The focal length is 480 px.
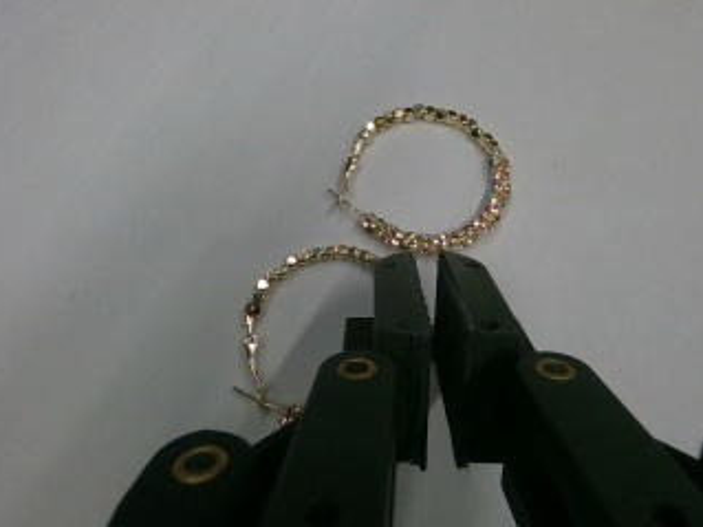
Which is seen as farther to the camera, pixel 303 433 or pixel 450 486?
pixel 450 486

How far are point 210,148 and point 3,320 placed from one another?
0.209 ft

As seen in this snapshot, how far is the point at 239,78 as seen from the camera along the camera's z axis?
0.139m

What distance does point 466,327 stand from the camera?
0.076m

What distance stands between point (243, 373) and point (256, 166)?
5.4 centimetres

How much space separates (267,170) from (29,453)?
8.3 cm

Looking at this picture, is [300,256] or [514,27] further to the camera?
[514,27]

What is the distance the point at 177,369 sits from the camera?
112 mm

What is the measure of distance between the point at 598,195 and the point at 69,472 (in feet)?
0.470

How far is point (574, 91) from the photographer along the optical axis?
137mm

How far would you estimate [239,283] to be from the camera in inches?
4.67

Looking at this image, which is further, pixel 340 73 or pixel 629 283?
pixel 340 73

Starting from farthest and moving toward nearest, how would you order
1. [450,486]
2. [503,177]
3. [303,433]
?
1. [503,177]
2. [450,486]
3. [303,433]

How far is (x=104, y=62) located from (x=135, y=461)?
109mm

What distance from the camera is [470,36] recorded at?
0.470 feet

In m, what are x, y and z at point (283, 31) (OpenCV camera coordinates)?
(-0.020, -0.069, 0.144)

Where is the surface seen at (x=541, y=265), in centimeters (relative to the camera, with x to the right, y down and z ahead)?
(4.9, 0.1, 11.9)

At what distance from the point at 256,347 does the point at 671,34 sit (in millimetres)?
157

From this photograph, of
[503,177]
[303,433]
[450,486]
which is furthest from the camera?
[503,177]

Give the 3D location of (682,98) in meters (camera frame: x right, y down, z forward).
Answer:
(0.099, -0.050, 0.136)

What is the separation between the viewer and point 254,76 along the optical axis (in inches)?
5.47

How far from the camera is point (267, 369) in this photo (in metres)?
0.112

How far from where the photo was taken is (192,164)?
130 mm
